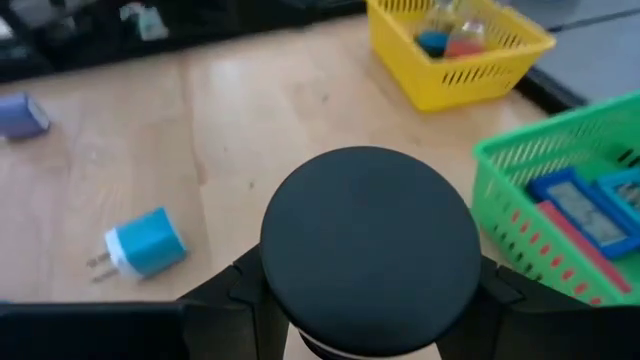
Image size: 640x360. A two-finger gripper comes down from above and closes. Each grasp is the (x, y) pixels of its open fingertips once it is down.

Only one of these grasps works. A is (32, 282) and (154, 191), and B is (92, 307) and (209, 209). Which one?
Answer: B

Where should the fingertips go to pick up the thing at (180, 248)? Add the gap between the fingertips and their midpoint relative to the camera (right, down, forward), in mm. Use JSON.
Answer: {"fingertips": [[134, 215], [185, 294]], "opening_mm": 72, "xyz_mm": [-101, 42, 198]}

